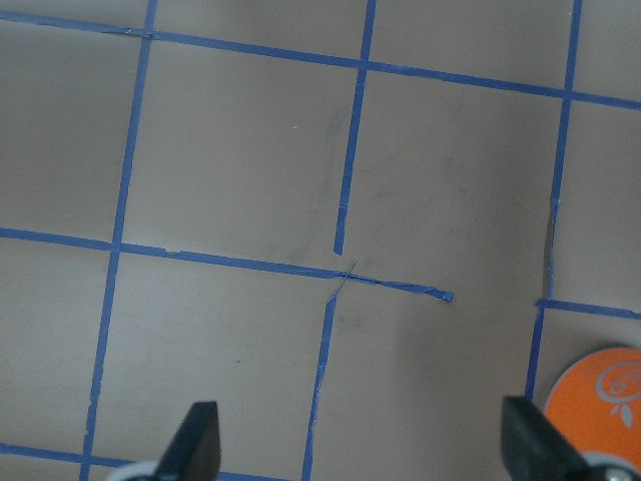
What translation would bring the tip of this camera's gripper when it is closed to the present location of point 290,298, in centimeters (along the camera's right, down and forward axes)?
(-4.7, 0.4, 35.6)

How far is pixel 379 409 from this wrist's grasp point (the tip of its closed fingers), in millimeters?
384

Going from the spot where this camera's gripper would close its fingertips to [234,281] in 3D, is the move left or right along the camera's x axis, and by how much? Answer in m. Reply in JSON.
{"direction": "left", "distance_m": 0.108}

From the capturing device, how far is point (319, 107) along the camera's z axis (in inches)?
20.38

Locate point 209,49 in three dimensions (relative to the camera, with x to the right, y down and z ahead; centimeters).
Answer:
(-12.4, -21.3, 51.4)

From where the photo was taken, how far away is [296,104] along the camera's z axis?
0.517m

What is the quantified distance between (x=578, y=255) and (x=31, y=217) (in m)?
0.610

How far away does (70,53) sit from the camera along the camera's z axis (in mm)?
510

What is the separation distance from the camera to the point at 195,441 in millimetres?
121

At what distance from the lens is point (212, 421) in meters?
0.138

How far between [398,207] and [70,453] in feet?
1.483

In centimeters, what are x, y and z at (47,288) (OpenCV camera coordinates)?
(-30.1, 5.0, 50.9)

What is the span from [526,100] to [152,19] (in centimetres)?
42.7

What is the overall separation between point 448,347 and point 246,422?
0.784ft

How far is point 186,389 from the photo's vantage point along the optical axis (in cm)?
51.3

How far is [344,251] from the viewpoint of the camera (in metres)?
0.518

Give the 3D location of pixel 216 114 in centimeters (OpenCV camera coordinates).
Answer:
(-11.6, -14.1, 51.4)

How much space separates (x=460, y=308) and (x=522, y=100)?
0.801 ft

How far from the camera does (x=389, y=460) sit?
1.703 feet

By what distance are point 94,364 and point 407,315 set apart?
349 millimetres

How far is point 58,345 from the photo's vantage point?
1.670 feet

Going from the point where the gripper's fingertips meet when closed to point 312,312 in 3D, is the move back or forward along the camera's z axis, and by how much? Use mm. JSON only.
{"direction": "forward", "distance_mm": 357}
